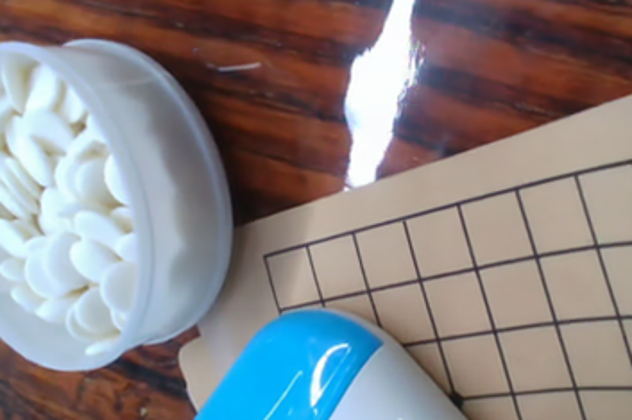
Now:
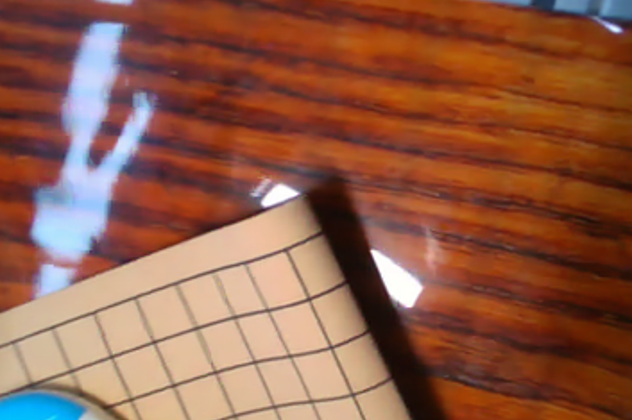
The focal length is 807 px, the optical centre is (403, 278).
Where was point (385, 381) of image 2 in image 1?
out of view
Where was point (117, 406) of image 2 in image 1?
[420, 346]
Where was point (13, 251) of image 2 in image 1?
[315, 129]
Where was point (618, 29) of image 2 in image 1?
out of view
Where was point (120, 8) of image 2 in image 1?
out of view
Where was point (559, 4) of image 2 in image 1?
out of view
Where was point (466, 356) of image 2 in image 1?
out of view
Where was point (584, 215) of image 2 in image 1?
out of view
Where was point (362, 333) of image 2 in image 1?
out of view
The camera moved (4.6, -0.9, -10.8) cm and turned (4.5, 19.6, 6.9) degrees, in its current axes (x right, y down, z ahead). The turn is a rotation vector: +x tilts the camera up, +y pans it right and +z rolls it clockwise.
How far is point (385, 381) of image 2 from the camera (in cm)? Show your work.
In image 1: out of view, so can't triangulate
Depth ≈ 32.5 cm
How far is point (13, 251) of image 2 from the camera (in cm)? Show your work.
In image 1: (315, 129)
Lens distortion: small
Corrected for the turn = (315, 129) rotated by (-4.5, -19.6, -6.9) degrees = (0, 212)
Parallax in y = 212 - 251 = -39 px
Pixels from centre = 212 - 278 = -66 px
Depth = (focal length · move down - pixels from centre · move ahead) / parallax = (807 · (-0.9) - (-66) · (-10.8)) / (-39) = (-726.3 - 712.8) / (-39) = -1439.1 / (-39) = 36.9 cm
